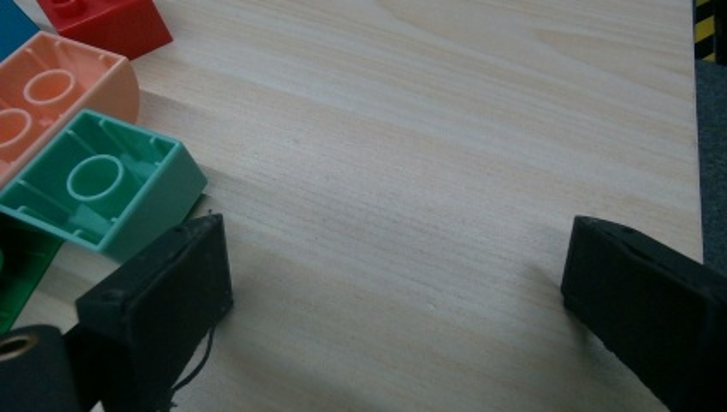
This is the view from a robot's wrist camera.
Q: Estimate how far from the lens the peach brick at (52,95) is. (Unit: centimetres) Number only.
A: 10.6
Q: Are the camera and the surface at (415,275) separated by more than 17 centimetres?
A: no
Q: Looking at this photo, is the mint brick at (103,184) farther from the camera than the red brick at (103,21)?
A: no
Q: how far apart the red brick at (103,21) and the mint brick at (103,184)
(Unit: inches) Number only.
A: 2.6
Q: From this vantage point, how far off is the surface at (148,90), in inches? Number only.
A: 5.3
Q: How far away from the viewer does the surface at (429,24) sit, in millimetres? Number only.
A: 150
